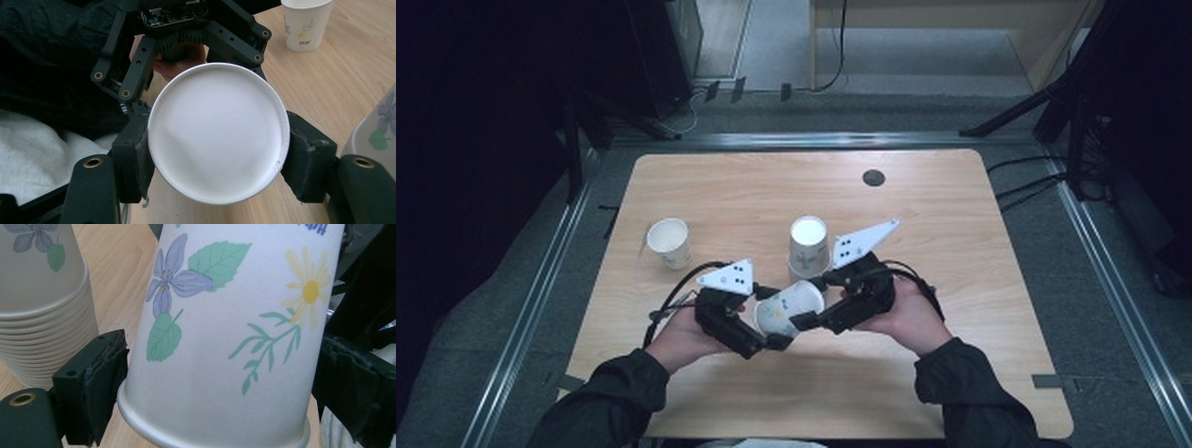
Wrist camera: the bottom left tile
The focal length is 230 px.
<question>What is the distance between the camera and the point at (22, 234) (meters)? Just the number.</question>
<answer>0.095</answer>
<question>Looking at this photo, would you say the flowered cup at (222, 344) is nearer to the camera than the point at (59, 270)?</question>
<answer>yep</answer>
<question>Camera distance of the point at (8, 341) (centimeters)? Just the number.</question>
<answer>12.8</answer>
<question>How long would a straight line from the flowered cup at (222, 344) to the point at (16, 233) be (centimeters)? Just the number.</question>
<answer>10.0</answer>
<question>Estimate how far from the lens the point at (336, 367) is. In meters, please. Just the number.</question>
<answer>0.075</answer>
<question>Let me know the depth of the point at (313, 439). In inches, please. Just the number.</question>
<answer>8.3</answer>
